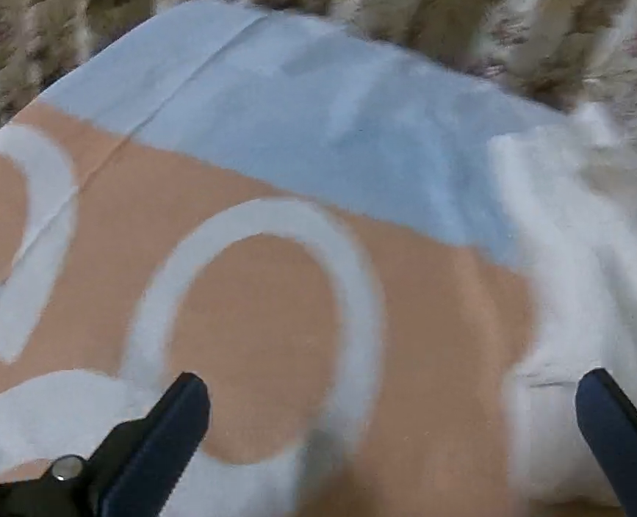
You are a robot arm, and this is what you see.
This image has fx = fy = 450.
[request] The spot at pixel x=491, y=408 or the spot at pixel x=291, y=249, farther from camera? Tell me briefly.
[reply] That's the spot at pixel x=291, y=249.
[request] Estimate the real-world distance between the spot at pixel x=488, y=327 and the spot at pixel x=291, y=249. Tell me briefly.
[reply] roughly 102 mm
[request] Please tell me the depth of the spot at pixel x=494, y=108 as seen from the camera. Tell me briefly.
[reply] The depth is 354 mm.
[request] I'm trying to figure out how much farther back the spot at pixel x=231, y=35 is than the spot at pixel x=488, y=327. Any idea? Tell me briefly.
[reply] Looks like 126 mm.
[request] Tell me the distance from the camera to the spot at pixel x=49, y=373. Tell me briefly.
[reply] Around 149 mm.
[request] Distance of the spot at pixel x=601, y=499 from the lens? Tell me briefly.
[reply] 149 mm, roughly.
